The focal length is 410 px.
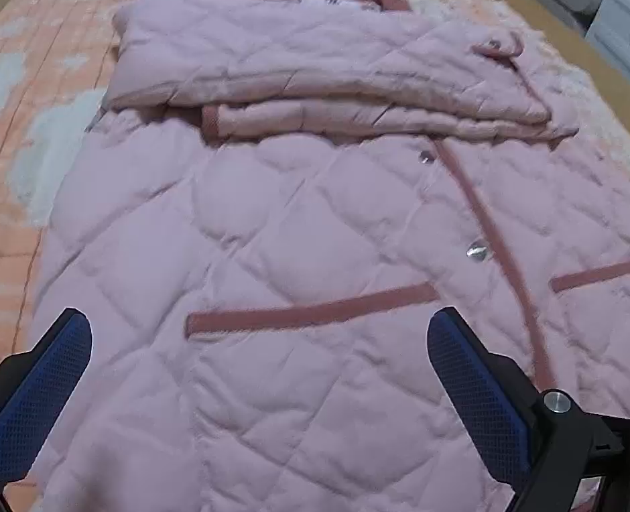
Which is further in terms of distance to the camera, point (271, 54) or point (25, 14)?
point (25, 14)

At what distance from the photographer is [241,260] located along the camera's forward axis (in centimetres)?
23.3

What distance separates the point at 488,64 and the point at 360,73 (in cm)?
17.6

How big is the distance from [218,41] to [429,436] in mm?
332

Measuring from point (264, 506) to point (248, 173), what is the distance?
0.208m

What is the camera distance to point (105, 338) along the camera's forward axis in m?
0.181

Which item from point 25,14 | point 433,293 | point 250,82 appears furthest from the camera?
point 25,14

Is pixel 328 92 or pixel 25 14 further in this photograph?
pixel 25 14

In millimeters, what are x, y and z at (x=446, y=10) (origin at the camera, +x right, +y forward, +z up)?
(245, 604, 414)

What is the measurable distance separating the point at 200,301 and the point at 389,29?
1.043 ft

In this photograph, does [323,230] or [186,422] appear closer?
[186,422]

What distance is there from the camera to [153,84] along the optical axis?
272 mm

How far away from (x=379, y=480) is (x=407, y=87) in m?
0.291

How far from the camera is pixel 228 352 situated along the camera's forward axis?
20.0 centimetres

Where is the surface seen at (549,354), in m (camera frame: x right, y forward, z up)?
(0.158, 0.240, -0.070)

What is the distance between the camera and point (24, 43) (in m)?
0.380

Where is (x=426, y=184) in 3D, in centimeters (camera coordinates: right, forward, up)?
(8.6, 30.6, 5.2)

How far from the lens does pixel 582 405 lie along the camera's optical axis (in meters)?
0.224

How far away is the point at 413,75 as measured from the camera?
1.063 ft

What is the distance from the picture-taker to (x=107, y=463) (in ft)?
0.503

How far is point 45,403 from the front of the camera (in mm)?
75

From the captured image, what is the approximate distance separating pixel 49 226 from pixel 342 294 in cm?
17.9

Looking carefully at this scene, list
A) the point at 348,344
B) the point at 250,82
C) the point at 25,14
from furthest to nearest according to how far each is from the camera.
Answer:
the point at 25,14 → the point at 250,82 → the point at 348,344
